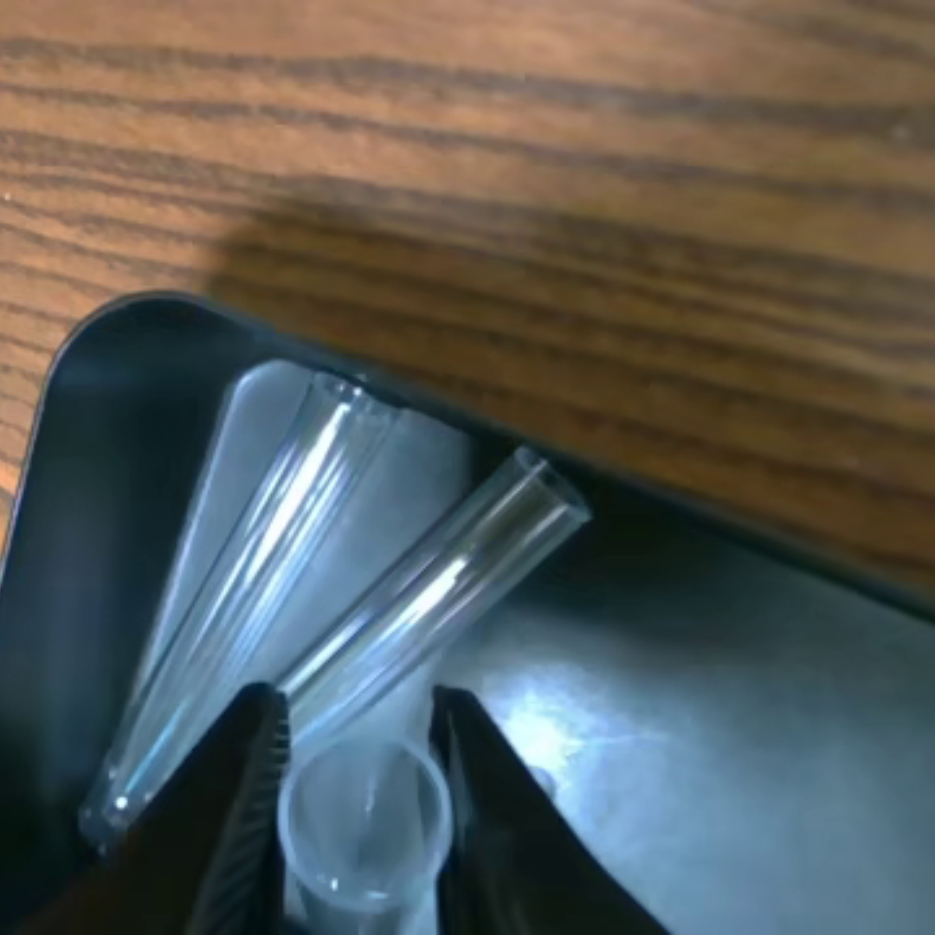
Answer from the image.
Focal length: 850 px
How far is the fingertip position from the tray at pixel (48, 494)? 0.072 m
